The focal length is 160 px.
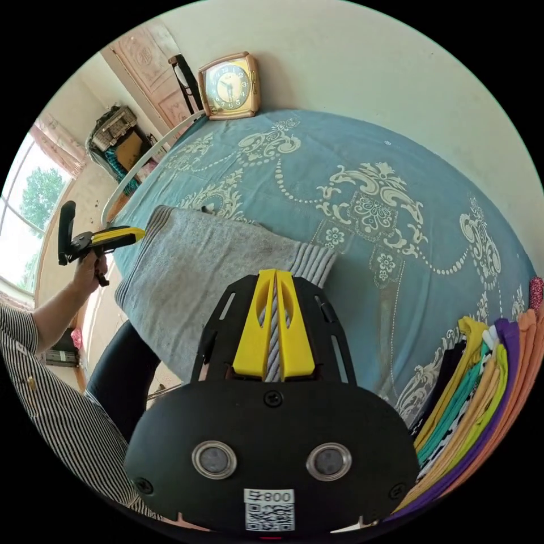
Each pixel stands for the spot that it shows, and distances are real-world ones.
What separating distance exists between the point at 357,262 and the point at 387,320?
0.345 ft

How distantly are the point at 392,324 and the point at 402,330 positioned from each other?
0.86 inches

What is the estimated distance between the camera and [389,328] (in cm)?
19.7

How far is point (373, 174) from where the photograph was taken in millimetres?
277

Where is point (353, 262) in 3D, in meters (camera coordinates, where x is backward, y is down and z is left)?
(-0.240, -0.022, -0.130)

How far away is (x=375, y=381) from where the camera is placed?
177 mm

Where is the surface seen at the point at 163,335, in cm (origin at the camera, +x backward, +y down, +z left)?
(-24.4, 11.3, 21.0)

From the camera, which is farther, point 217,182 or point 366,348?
point 217,182

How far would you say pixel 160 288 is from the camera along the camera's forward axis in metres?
0.279

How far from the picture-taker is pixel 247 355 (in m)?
0.064

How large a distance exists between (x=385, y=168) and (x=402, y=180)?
0.051 m

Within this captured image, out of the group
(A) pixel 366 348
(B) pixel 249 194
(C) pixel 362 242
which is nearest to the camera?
(A) pixel 366 348

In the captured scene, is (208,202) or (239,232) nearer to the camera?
(239,232)

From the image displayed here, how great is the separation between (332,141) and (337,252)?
34.6 centimetres

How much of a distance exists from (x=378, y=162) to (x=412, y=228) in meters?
0.196

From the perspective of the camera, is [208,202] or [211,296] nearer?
[211,296]

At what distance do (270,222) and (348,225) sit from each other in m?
0.146

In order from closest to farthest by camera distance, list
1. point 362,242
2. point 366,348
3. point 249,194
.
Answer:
point 366,348, point 362,242, point 249,194

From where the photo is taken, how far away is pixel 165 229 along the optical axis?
0.323 metres

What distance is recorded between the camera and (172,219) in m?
0.329

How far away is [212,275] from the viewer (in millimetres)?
259

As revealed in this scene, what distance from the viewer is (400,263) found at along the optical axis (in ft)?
0.722

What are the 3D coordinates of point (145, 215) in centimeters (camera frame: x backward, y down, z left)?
(-40.9, -20.6, 43.6)
